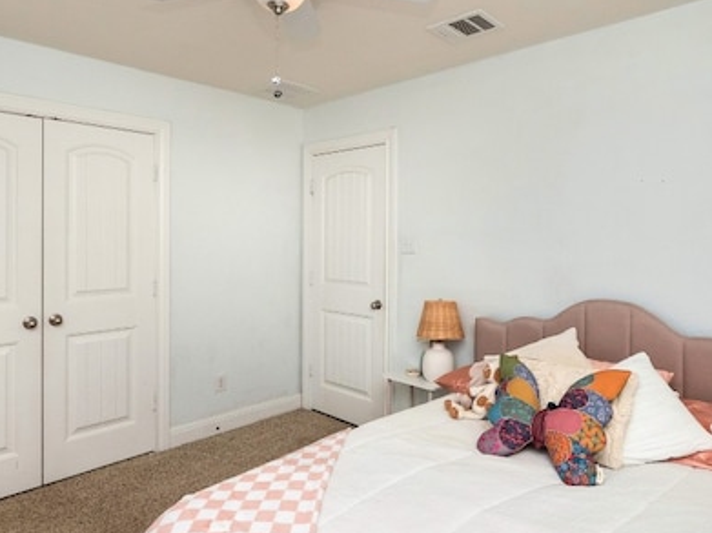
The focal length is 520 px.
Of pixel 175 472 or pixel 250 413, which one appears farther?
pixel 250 413

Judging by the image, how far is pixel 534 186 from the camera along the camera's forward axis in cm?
282

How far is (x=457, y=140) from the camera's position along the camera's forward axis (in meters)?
3.16

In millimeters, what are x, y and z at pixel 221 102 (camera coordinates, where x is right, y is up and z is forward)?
(-936, 1150, 3650)

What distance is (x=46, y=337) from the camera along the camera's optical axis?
299cm

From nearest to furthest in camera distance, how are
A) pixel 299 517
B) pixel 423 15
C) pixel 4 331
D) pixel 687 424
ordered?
pixel 299 517 → pixel 687 424 → pixel 423 15 → pixel 4 331

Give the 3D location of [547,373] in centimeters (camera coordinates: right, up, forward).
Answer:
(80, -45, 219)

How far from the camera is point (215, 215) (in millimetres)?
3688

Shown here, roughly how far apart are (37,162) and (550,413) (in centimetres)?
285

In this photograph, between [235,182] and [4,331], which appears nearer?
[4,331]

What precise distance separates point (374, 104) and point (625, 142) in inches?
68.0

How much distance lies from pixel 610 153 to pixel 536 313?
904 mm

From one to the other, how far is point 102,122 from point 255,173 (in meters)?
1.10

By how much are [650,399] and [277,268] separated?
277cm

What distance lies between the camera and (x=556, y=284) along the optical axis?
2740 mm

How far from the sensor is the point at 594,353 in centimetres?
250

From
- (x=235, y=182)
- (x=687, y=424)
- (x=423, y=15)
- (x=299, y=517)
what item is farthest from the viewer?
(x=235, y=182)

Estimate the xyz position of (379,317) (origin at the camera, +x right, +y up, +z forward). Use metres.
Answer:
(0.17, -0.35, 3.68)

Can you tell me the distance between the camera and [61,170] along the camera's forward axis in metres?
2.97

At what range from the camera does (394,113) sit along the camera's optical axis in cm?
350

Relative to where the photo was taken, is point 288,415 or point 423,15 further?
point 288,415

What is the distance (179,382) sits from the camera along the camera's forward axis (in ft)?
11.6

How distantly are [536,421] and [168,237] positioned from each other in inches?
99.1
